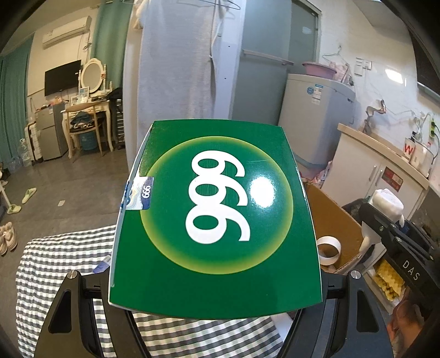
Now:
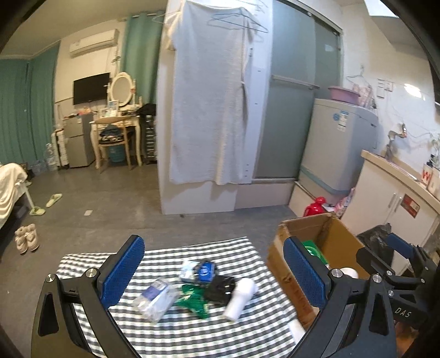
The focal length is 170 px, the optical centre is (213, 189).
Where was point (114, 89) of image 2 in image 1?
[84, 75]
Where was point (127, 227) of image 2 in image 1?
[99, 213]
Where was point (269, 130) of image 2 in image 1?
[239, 105]
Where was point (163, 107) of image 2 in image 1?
[129, 85]
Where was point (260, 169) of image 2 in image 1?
hidden
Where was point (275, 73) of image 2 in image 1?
[246, 48]
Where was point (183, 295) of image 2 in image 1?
hidden
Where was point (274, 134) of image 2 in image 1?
[245, 109]
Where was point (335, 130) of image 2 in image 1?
[309, 103]
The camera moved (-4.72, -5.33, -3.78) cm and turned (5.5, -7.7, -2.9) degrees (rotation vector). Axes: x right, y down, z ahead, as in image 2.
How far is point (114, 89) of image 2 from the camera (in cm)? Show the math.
In image 1: (84, 75)
Lens distortion: too large to triangulate
Depth by eye: about 189.8 cm
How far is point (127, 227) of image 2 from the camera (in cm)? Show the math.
In image 1: (99, 213)
Lens distortion: too large to triangulate
Depth by eye: about 118.0 cm
